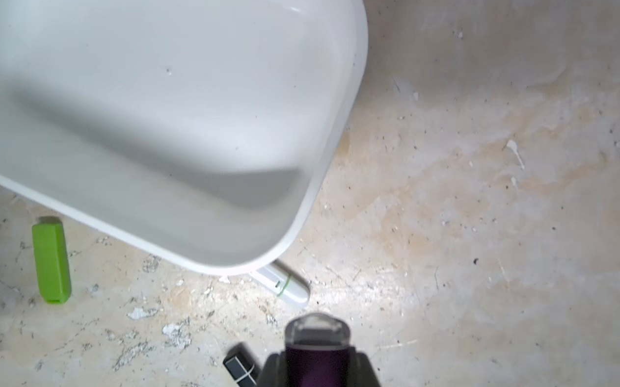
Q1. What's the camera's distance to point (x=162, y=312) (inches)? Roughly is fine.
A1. It's 10 inches away.

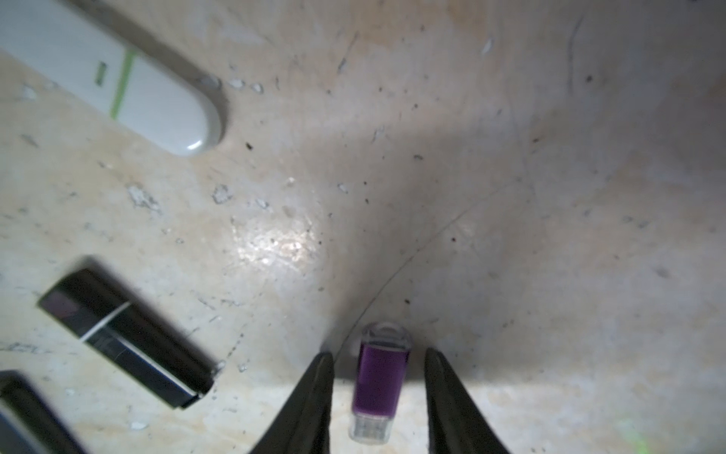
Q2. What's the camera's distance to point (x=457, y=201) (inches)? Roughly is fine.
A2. It's 3 inches away.

